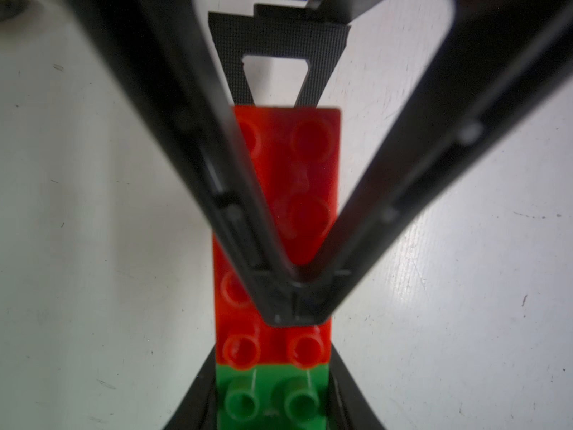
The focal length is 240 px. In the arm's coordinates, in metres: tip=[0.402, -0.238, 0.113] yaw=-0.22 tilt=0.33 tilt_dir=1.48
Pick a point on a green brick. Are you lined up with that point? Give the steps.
Green brick: pixel (270, 394)
Going straight down, the gripper lands at: (275, 348)
Gap right in the image ~ -0.001 m
Gap up in the image ~ 0.007 m, ignoring height (the point only appears below the landing spot because of the viewpoint)
Image right, in the arm's axes = (cos(yaw), sin(yaw)) = (cos(-0.22), sin(-0.22)) = (0.976, -0.218)
Image up, in the arm's axes = (-sin(yaw), cos(yaw)) = (0.218, 0.976)
Move = gap right * image right + gap up * image up = -0.001 * (0.976, -0.218) + 0.007 * (0.218, 0.976) = (0.001, 0.007) m
New position = tip + move = (0.402, -0.238) + (0.001, 0.007) = (0.403, -0.231) m
Length of the move = sqrt(0.001**2 + 0.007**2) = 0.007 m
Lined up (within 0.02 m)? 0.007 < 0.02, so yes
